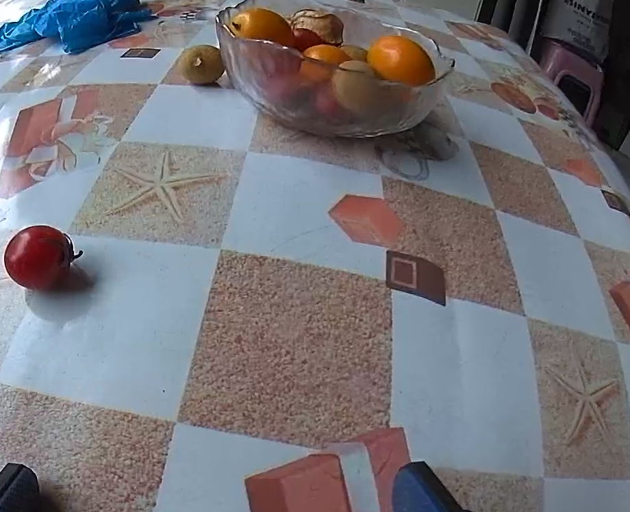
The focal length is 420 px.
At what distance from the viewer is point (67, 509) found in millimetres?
82

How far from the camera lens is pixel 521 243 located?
0.630 ft

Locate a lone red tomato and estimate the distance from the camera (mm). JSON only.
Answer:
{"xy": [38, 257], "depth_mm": 115}

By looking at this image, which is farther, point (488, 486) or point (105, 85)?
point (105, 85)

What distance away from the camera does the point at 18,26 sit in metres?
0.286

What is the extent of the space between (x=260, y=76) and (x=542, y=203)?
16.6 cm

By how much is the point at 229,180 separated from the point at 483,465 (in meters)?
0.147

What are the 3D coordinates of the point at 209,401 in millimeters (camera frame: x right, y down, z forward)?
(-30, 41, 112)

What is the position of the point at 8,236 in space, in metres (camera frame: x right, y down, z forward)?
(-0.121, -0.014, 0.138)

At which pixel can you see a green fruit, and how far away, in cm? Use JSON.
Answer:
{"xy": [201, 65], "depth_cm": 22.0}

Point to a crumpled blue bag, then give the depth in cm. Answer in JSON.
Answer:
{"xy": [74, 22], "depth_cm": 25.7}

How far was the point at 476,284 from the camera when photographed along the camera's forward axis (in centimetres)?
16.6

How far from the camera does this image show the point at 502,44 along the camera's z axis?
1.463ft

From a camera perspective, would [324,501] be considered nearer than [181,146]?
Yes

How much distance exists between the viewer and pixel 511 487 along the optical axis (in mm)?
113

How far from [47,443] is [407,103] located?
0.649 ft

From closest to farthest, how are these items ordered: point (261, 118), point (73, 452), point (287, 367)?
1. point (73, 452)
2. point (287, 367)
3. point (261, 118)

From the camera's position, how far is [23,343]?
11.1cm

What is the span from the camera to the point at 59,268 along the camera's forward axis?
12.0 cm

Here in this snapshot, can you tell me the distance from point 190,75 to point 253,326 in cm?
16.7
